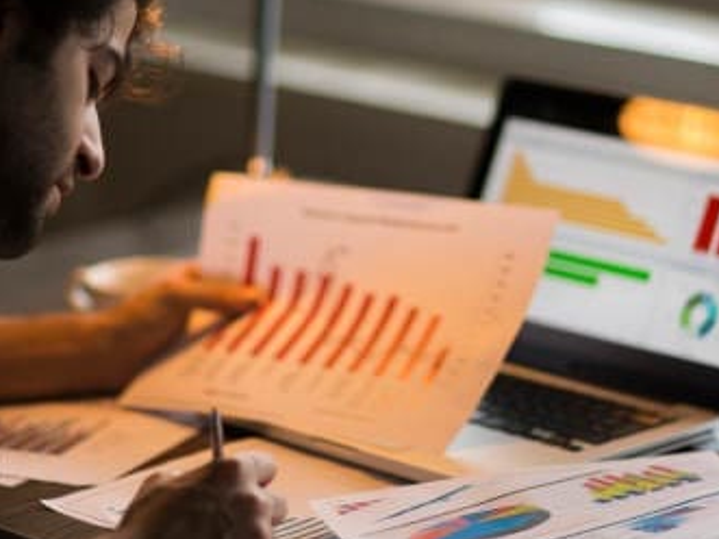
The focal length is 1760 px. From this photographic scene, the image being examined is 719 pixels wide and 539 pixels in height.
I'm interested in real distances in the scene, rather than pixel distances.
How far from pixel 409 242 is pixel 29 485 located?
0.41 meters

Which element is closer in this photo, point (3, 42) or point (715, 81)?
point (3, 42)

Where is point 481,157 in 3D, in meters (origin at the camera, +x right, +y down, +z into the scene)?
(0.12, -0.11, 1.67)

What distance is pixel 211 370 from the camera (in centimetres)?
157

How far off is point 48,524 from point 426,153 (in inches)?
40.7

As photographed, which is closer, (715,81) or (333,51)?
(715,81)

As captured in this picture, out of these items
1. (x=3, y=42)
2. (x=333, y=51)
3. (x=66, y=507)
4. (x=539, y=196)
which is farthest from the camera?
(x=333, y=51)

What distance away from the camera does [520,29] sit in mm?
2230

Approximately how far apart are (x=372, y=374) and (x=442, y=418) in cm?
11

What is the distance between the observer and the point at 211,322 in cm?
165

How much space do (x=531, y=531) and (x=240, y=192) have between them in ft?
1.79

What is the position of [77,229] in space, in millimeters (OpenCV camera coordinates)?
(-433, -62, 2702)

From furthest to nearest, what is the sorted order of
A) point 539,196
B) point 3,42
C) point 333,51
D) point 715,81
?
point 333,51
point 715,81
point 539,196
point 3,42

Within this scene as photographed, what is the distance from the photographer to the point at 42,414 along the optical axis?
1564 mm

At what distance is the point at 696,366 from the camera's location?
1511mm

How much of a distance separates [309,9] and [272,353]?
0.98 metres

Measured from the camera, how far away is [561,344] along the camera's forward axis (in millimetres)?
1589

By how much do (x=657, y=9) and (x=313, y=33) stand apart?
0.48 metres

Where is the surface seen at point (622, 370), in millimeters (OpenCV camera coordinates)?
(232, 89, 1551)

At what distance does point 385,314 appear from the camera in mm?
1560

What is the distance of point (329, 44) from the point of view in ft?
8.08

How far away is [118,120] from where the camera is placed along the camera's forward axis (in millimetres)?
2579

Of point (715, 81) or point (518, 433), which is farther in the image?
point (715, 81)
